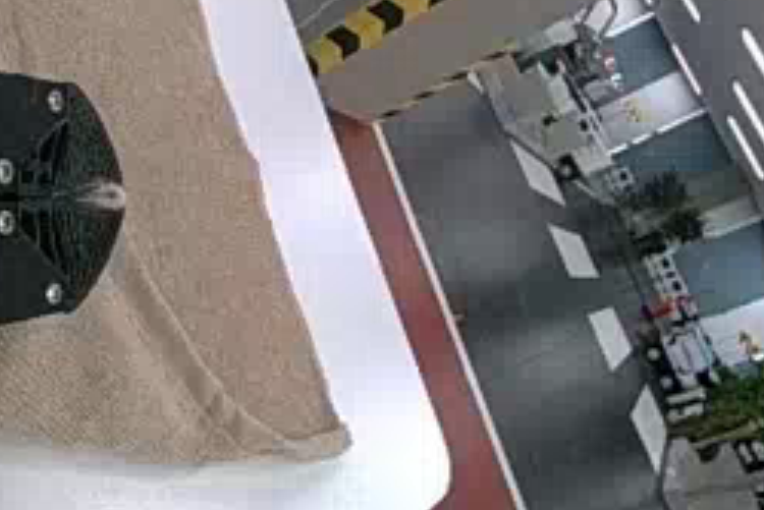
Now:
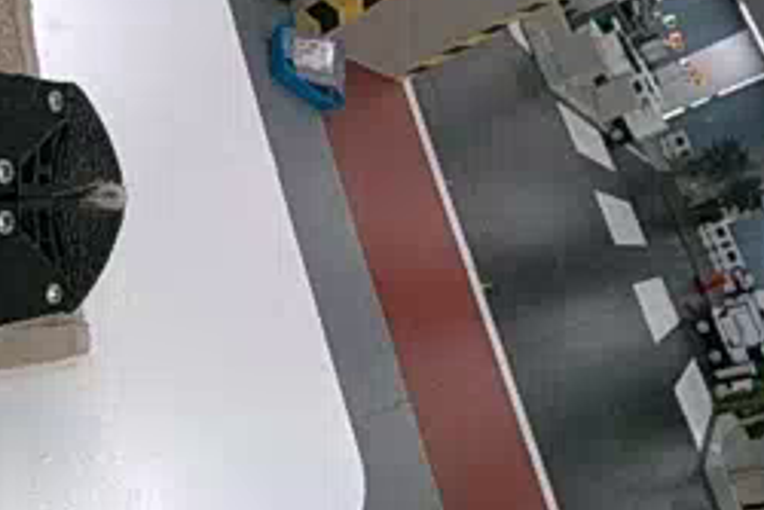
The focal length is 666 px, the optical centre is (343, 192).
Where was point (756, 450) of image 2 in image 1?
[708, 472]
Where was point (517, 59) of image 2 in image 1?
[474, 101]
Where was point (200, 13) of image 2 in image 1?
[301, 91]
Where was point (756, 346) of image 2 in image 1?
[704, 371]
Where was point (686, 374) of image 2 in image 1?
[640, 400]
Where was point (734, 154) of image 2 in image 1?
[674, 187]
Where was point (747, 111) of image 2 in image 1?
[683, 146]
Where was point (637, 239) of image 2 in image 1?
[589, 271]
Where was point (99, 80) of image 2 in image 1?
[257, 149]
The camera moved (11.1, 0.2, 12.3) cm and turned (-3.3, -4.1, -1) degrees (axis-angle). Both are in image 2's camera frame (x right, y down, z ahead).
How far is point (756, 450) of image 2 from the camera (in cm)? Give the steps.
Match in image 1: (708, 472)
Lens distortion: small
Without the rotation = (708, 472) rotated by (3.3, 4.1, 1) degrees = (758, 445)
Parallax in y = 445 − 450 = -5 px, too small to triangulate
Depth ≈ 718.9 cm
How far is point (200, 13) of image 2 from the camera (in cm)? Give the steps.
Match in image 1: (301, 91)
Lens distortion: small
Without the rotation = (301, 91) rotated by (3.3, 4.1, 1) degrees = (351, 51)
Parallax in x = 351 − 200 = 151 px
Pixels from centre = 351 − 343 = 8 px
Depth = (focal length × move right − pixels from centre × move ahead) ÷ parallax = (666 × 11.1 − 8 × 12.3) ÷ 151 = (7392.6 − 98.4) ÷ 151 = 7294.2 ÷ 151 = 48.3 cm
